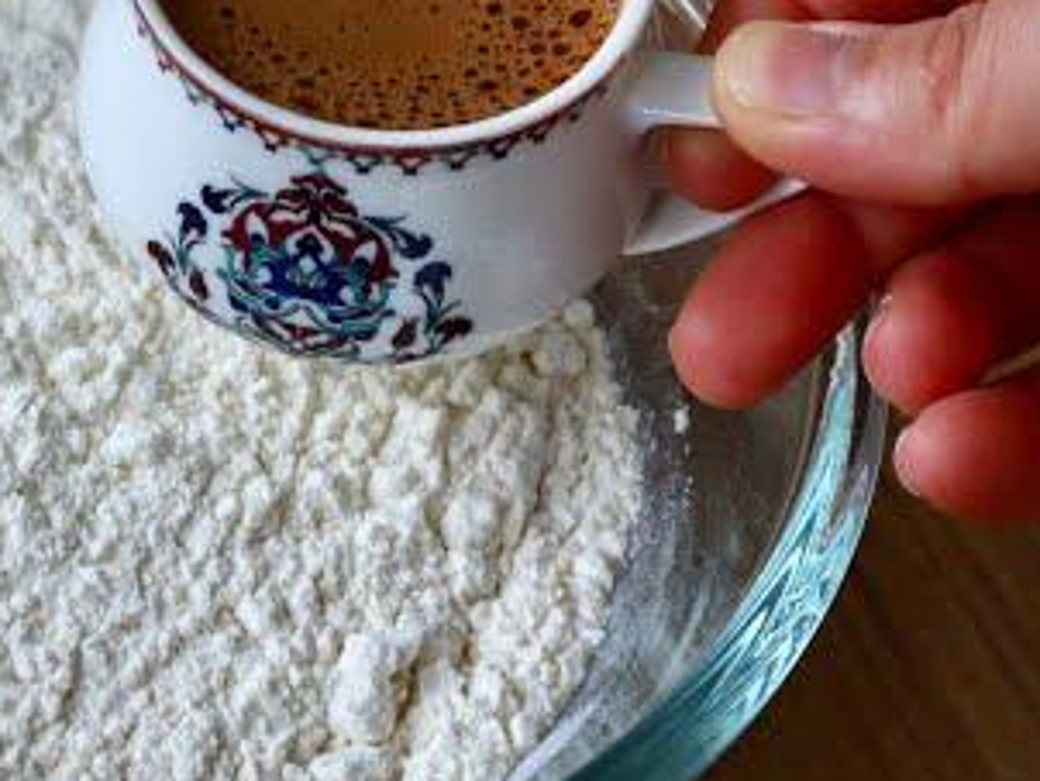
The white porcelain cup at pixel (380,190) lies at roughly 45.7 centimetres from the camera.
